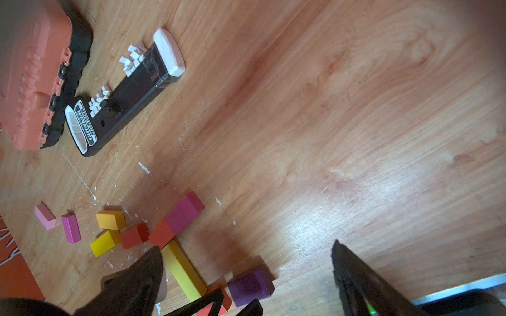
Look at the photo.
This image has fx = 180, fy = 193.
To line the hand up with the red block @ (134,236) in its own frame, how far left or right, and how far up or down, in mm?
Move 195 millimeters left and 164 millimeters down.

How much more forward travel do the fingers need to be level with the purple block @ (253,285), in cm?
Still 6.5 centimeters.

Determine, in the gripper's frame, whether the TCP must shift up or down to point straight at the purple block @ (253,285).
Shift down.

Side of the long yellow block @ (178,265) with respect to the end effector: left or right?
Hmm, left.

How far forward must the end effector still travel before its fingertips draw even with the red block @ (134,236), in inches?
About 5.8 inches.

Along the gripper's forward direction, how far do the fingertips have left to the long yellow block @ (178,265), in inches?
Approximately 4.2 inches.

